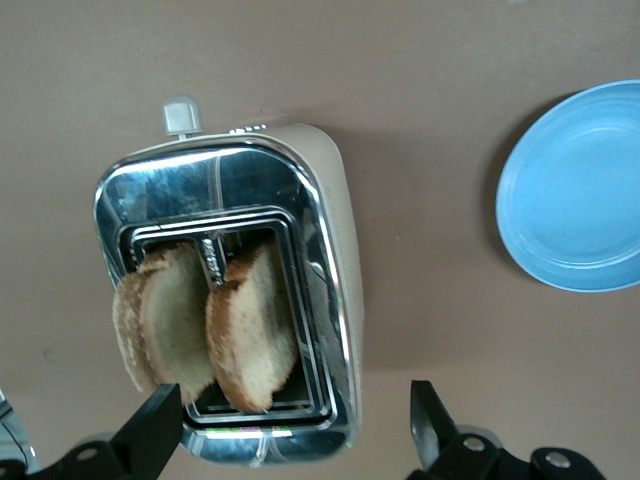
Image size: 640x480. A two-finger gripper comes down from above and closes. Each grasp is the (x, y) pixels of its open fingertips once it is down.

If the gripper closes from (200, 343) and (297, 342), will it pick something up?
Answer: Yes

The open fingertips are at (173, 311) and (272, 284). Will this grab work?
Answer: No

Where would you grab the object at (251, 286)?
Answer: [[199, 330], [295, 343]]

